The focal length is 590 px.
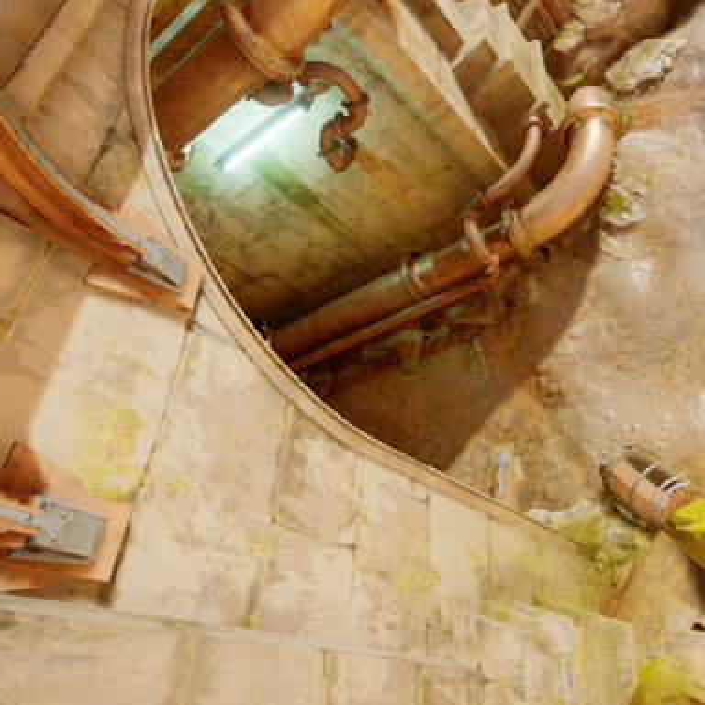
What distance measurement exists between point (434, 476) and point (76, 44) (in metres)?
2.88

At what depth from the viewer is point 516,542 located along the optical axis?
13.8ft

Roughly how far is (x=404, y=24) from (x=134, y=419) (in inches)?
199

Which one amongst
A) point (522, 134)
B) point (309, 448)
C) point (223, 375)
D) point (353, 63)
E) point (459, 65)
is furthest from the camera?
point (522, 134)

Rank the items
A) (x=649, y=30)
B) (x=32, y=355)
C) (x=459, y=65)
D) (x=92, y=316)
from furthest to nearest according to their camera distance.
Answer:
(x=649, y=30) → (x=459, y=65) → (x=92, y=316) → (x=32, y=355)

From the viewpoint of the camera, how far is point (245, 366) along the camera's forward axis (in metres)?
2.93

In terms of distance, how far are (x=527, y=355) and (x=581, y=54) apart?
4635 millimetres

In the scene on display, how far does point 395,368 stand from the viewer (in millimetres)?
8414

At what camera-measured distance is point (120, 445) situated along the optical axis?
238cm

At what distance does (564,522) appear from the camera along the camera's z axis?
5.58 metres

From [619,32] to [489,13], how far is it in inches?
102

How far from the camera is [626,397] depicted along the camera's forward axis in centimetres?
591

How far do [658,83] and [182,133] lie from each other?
6.36 metres

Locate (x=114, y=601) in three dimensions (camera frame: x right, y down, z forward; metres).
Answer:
(-0.79, 0.85, 2.19)

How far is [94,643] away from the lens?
1915 mm

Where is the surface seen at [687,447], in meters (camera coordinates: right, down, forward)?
(3.12, 0.88, 5.07)

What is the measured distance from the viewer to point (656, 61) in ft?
24.7

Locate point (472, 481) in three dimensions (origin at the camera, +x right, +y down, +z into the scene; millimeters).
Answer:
(1477, 1548, 6949)

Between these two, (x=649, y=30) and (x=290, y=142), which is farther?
(x=649, y=30)

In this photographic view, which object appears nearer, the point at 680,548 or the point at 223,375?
the point at 223,375

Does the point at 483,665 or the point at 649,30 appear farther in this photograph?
the point at 649,30

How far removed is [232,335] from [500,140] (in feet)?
16.9

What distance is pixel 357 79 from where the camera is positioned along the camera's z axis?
5861 millimetres
